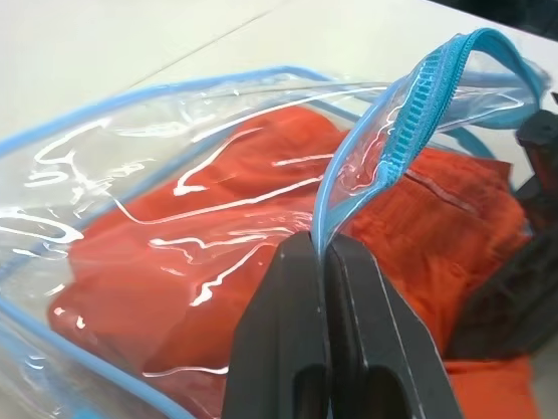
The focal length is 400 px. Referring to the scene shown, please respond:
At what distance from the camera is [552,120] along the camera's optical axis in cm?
14.5

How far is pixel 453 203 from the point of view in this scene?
0.168m

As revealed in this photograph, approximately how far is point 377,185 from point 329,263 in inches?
1.12

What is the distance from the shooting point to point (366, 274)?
71mm

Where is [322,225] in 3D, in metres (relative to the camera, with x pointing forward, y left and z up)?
(0.089, -0.010, -0.004)

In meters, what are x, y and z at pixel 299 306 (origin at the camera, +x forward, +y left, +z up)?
(0.064, -0.003, -0.016)

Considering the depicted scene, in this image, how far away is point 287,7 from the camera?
1.630 ft

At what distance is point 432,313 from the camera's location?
0.150 meters

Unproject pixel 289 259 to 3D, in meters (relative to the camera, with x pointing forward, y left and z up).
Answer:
(0.074, -0.002, -0.009)

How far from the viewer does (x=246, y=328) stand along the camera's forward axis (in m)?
0.063

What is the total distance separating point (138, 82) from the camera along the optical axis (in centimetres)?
33.2

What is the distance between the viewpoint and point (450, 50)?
0.348ft

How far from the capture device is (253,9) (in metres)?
0.481
